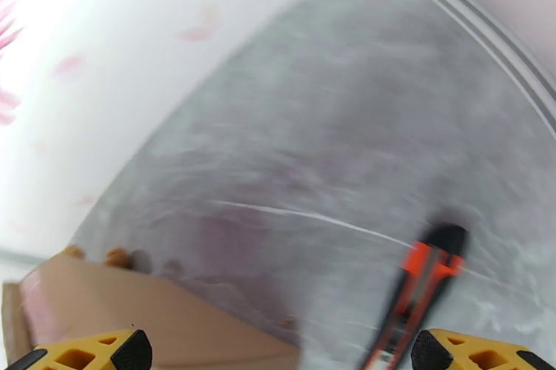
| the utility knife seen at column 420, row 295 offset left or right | Right by 3.9 inches |
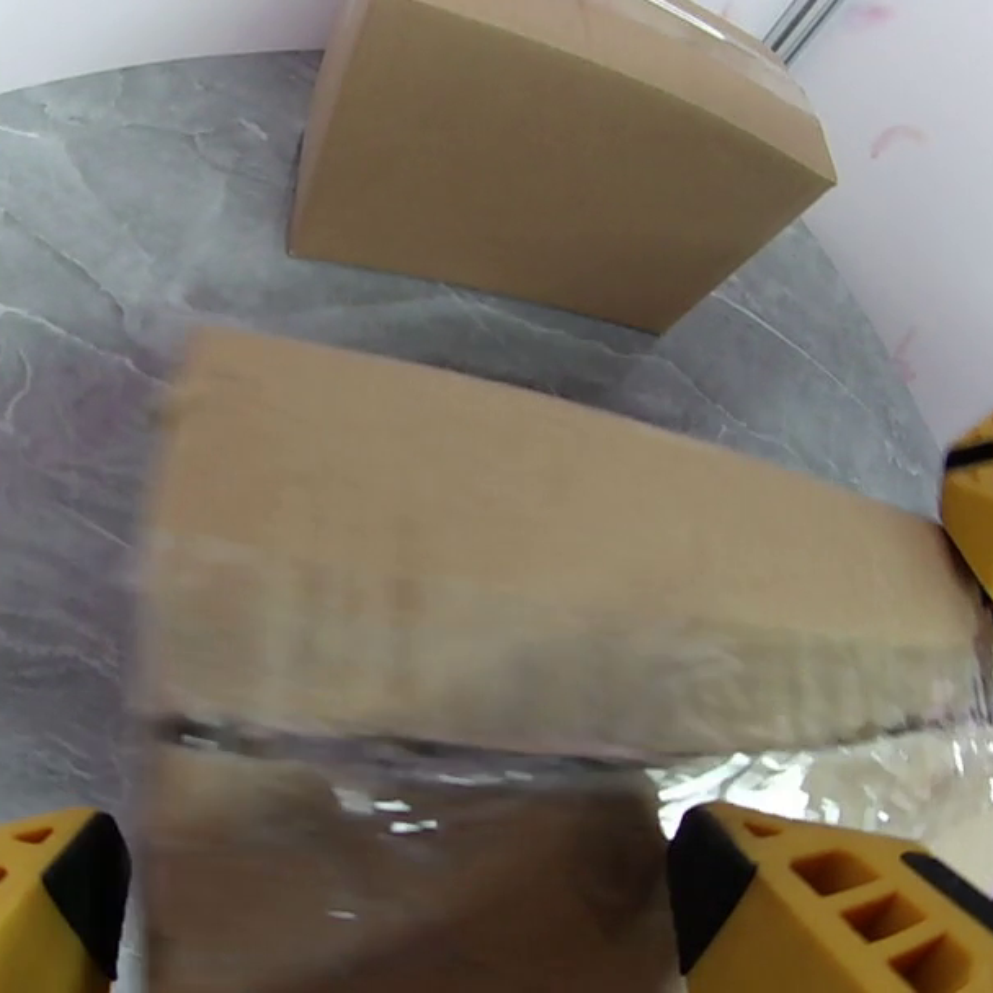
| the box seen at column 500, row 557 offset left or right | Right by 0.5 inches |
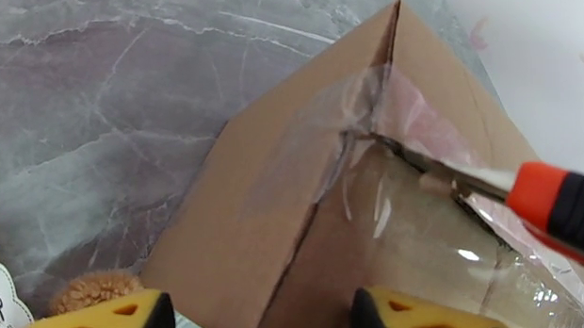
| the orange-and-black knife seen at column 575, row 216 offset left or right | Right by 1.9 inches |
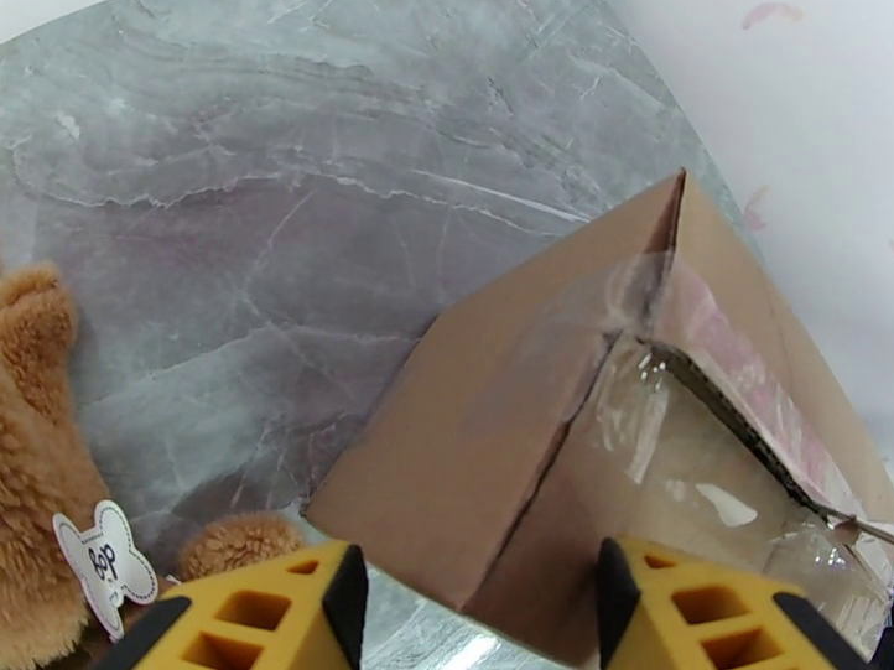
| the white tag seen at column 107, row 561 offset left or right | Left by 4.4 inches |
